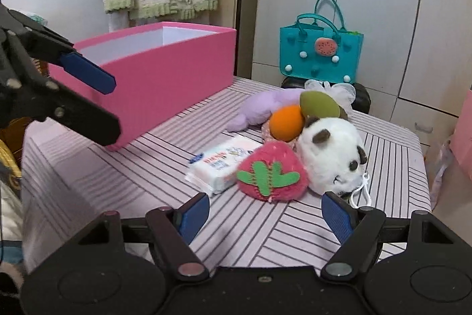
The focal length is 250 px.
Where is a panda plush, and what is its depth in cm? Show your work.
Location: (330, 145)
Edge pixels: (298, 155), (367, 158)
Size in pixels = √((367 - 298)² + (158 - 155)²) = 69 px
Physical size ≈ 6.6 cm
Distance from the camera = focal length × physical size / size in pixels = 250 × 6.6 / 69 = 23.9 cm
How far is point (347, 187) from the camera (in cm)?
22.5
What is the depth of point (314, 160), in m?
0.225
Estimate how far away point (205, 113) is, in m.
0.379
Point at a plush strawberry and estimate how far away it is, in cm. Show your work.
Location: (272, 174)
Edge pixels: (246, 193), (298, 159)
Size in pixels = √((298 - 246)² + (193 - 159)²) = 62 px
Physical size ≈ 5.9 cm
Distance from the camera = focal length × physical size / size in pixels = 250 × 5.9 / 62 = 23.8 cm
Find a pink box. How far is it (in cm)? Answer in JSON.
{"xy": [166, 66], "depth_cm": 30.8}
